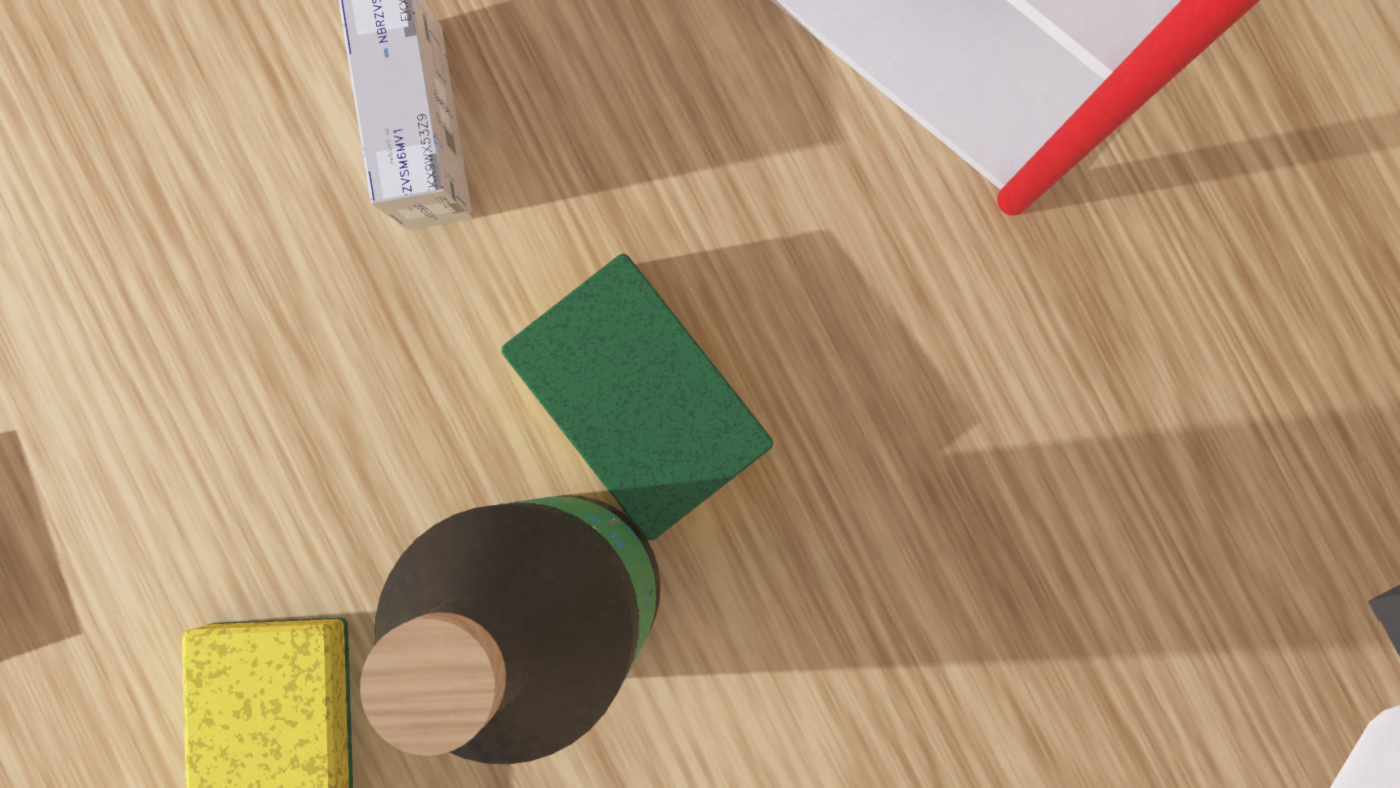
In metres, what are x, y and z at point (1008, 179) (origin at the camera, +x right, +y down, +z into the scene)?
(0.126, -0.087, 0.648)

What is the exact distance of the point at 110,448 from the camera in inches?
25.99

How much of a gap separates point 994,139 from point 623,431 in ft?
0.63

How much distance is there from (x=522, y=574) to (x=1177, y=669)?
12.97 inches

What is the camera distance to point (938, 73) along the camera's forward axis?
65.1cm

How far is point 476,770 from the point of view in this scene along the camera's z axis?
25.62 inches

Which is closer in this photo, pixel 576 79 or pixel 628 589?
pixel 628 589

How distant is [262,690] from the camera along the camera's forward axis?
0.62m

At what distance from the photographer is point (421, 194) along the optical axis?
1.954 ft

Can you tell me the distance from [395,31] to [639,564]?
0.22m

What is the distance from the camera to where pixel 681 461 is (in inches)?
24.37

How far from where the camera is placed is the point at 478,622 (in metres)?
0.38

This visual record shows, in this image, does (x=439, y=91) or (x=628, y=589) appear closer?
(x=628, y=589)

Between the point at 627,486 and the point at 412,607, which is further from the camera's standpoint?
the point at 627,486

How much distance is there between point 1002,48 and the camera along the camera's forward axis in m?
0.65

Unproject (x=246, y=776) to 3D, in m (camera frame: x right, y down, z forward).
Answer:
(-0.177, 0.149, 0.620)

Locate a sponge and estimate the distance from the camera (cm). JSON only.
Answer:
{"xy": [637, 397], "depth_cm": 62.1}

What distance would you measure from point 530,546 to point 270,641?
0.22 m

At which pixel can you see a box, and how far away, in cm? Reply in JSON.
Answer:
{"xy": [405, 111], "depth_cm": 59.7}
